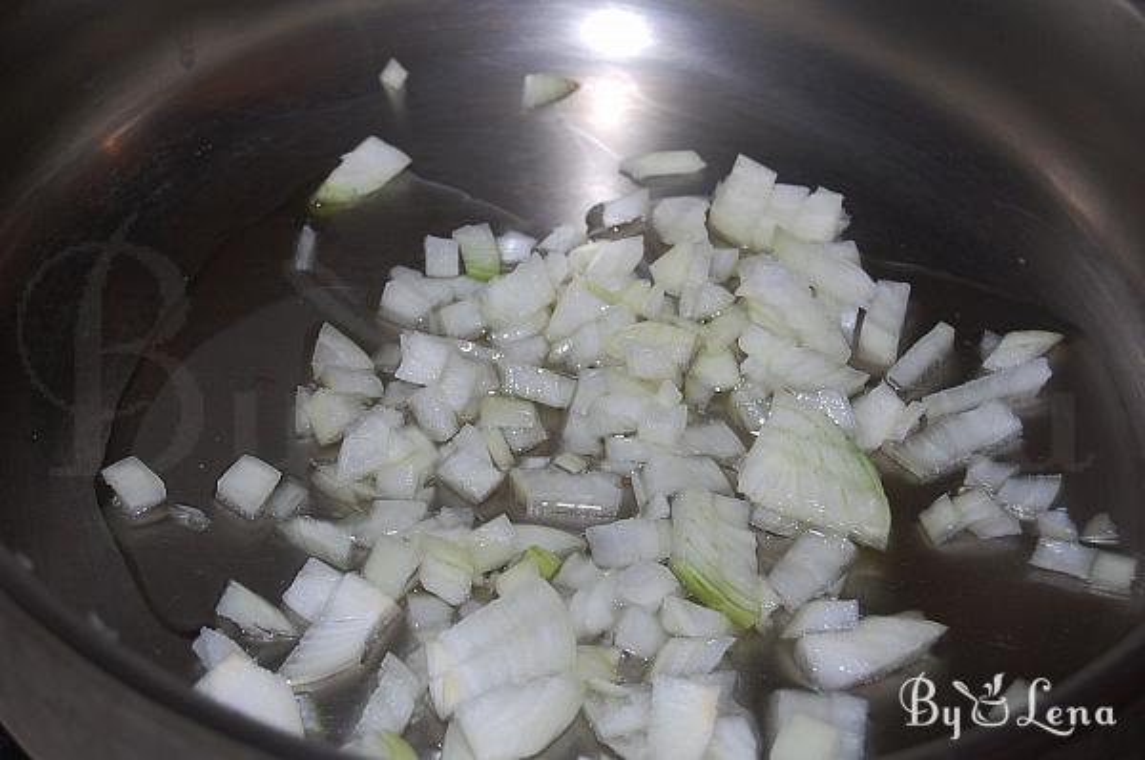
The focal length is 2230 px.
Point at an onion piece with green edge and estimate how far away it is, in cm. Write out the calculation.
Position in the image: (815, 474)
Edge pixels: (760, 430), (888, 533)
Size in the image = √((888 − 760)² + (533 − 430)²) = 164 px
Real size ≈ 2.8 cm
Distance = focal length × real size / size in the image = 2230 × 2.8 / 164 = 38.1 cm
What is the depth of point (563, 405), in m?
0.398
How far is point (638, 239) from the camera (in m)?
0.423
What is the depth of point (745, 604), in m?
0.364
